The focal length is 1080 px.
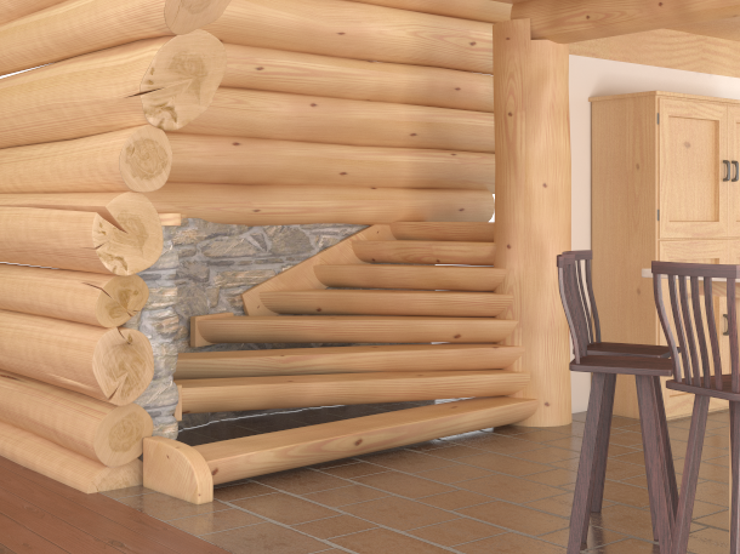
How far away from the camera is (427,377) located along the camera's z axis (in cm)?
730

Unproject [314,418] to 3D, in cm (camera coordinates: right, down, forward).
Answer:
(-41, 104, 798)

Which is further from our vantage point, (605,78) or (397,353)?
(605,78)

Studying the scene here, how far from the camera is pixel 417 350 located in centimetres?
753

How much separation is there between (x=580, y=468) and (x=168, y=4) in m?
2.88

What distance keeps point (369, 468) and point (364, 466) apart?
66mm

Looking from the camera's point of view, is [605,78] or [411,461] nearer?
[411,461]

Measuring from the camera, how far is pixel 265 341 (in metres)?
7.65

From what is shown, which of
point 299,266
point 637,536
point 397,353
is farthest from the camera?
point 299,266

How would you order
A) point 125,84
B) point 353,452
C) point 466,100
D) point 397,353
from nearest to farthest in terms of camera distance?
point 125,84, point 353,452, point 397,353, point 466,100

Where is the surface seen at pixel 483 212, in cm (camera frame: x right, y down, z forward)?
(97, -56, 936)

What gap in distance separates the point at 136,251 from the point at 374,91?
3299 mm

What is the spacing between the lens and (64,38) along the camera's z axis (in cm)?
604

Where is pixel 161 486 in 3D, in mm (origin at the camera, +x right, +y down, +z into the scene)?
(-1121, 1129, 5806)

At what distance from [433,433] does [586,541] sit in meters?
2.05

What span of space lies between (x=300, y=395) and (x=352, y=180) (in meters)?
2.23

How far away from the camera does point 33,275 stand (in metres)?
6.44

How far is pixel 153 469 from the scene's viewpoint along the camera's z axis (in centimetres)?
586

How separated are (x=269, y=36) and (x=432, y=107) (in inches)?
69.9

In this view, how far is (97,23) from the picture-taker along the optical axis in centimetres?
568

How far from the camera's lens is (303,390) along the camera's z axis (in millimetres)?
6766

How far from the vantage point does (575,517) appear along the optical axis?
15.7 feet

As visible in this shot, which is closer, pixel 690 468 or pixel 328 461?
pixel 690 468
